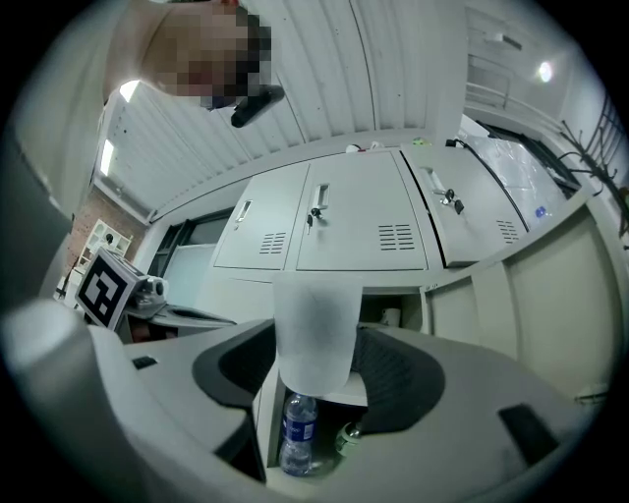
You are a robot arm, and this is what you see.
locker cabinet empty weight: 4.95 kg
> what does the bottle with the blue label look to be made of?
clear plastic
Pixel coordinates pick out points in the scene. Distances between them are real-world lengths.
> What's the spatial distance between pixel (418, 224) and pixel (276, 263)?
Around 323 millimeters
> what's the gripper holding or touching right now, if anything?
a whitish, translucent piece with a rounded bottom
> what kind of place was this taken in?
It's an indoor room with light-grey metal lockers and a white ribbed ceiling.
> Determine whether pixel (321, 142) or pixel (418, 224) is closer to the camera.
Pixel (418, 224)
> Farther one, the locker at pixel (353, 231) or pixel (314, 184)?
Pixel (314, 184)
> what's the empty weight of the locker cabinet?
The locker cabinet's empty weight is 4.95 kg.
